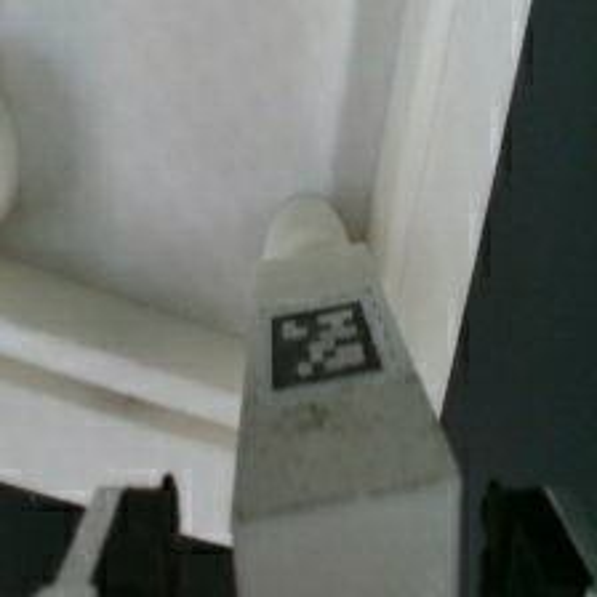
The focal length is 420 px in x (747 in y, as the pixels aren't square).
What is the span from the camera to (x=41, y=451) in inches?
5.19

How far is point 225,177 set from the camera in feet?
0.470

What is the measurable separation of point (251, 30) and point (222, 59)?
0.036 ft

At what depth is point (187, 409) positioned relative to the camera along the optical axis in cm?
13.1

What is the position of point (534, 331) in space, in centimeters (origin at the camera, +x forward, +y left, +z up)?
(16.4, -9.0, -0.8)

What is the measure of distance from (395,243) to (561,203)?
0.074m

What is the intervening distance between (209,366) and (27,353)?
0.172ft

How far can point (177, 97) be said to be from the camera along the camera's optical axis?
0.138 m

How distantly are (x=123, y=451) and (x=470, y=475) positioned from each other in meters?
0.134

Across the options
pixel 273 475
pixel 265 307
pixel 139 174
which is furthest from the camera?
pixel 139 174

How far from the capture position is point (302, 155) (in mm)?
143

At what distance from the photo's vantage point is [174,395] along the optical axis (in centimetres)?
13.0

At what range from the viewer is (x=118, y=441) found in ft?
0.434

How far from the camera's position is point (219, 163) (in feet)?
0.467

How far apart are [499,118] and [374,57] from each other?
4.1 cm

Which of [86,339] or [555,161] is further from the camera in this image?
[555,161]

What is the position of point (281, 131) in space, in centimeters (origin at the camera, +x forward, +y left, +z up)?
(14.1, 0.7, 3.1)

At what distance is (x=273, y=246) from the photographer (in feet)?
0.428

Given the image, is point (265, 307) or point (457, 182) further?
point (457, 182)

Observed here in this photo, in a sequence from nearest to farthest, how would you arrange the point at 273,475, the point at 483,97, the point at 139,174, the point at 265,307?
1. the point at 273,475
2. the point at 265,307
3. the point at 483,97
4. the point at 139,174

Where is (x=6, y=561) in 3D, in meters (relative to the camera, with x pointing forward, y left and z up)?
(0.172, 0.121, -0.062)

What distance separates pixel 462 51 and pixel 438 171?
0.062 feet

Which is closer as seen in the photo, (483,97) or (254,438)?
(254,438)
